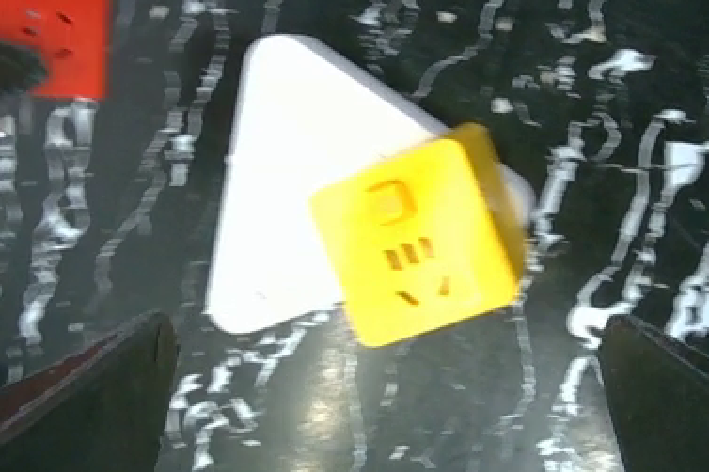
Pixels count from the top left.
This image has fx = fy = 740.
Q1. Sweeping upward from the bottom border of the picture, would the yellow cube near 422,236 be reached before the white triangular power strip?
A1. yes

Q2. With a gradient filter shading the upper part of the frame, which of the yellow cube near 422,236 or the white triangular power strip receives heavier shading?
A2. the white triangular power strip

